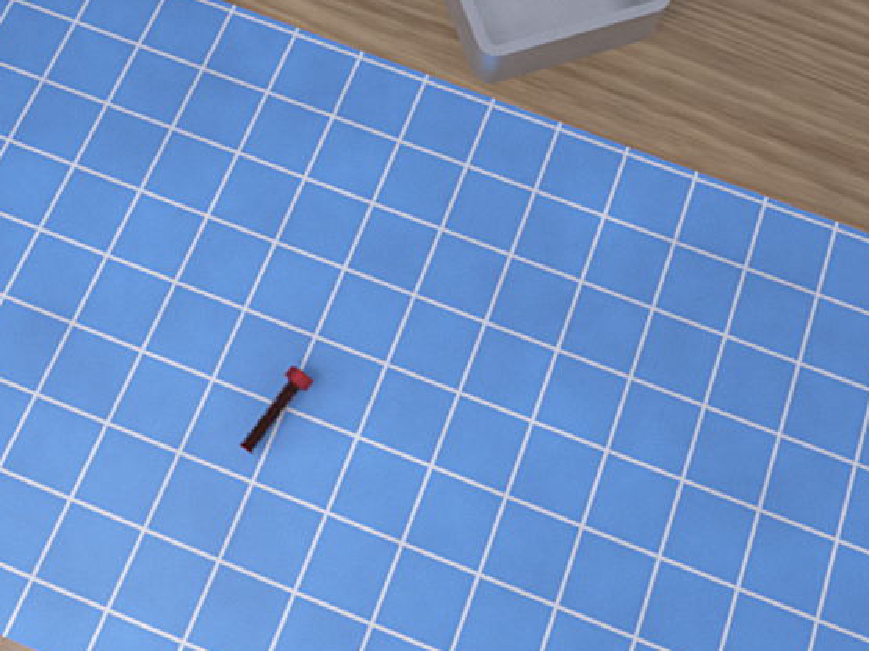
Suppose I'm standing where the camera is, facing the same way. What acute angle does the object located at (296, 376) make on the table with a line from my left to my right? 55°
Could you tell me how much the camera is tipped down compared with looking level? 76°
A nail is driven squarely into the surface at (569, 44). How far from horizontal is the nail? 1°
